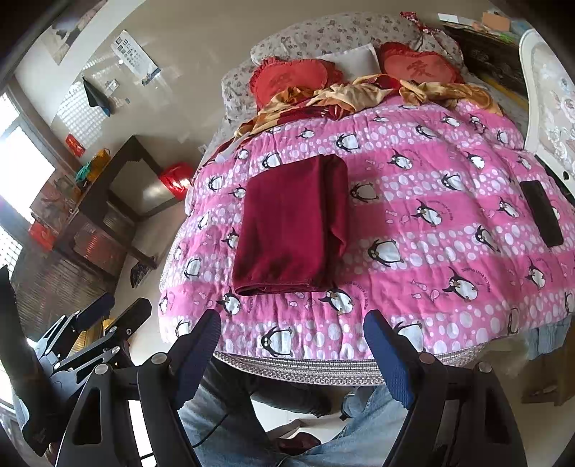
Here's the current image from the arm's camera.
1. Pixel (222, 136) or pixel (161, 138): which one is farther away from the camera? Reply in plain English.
Pixel (161, 138) is the more distant one.
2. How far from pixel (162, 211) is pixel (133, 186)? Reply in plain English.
The distance is about 41 cm.
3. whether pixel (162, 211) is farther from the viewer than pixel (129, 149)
yep
